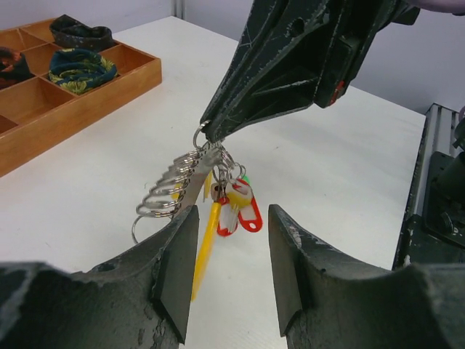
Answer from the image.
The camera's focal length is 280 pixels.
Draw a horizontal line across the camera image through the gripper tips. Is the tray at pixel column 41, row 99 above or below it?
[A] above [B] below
[A]
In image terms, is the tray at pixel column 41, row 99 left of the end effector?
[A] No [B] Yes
[B]
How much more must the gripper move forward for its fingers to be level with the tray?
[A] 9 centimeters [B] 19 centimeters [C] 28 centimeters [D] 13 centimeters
[C]
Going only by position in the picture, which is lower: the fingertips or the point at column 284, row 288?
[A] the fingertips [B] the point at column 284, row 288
[B]
